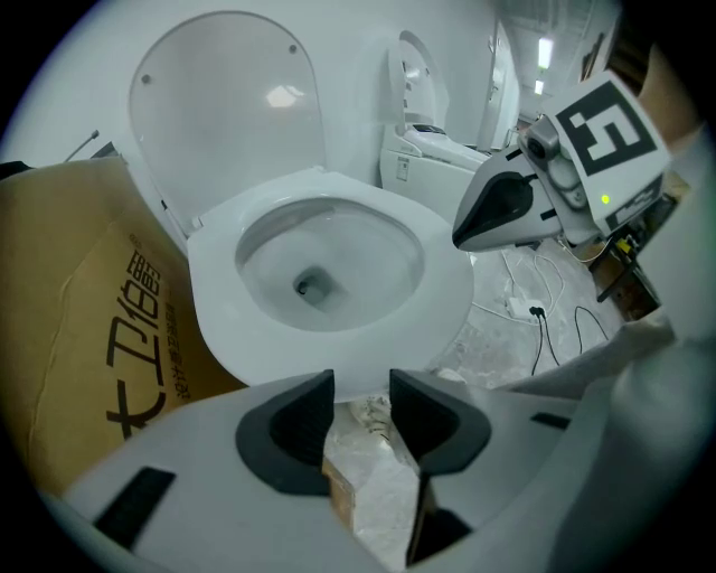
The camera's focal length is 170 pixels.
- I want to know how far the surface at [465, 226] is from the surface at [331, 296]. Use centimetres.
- About 36.1 centimetres, straight-line.
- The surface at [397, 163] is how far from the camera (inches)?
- The surface at [397, 163] sits about 25.3 inches away.
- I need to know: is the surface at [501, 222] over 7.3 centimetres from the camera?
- Yes
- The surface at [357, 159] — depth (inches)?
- The camera is 27.5 inches from the surface at [357, 159].
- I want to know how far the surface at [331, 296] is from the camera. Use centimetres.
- Around 45.1 centimetres.
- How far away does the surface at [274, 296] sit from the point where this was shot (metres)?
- The depth is 0.359 metres.
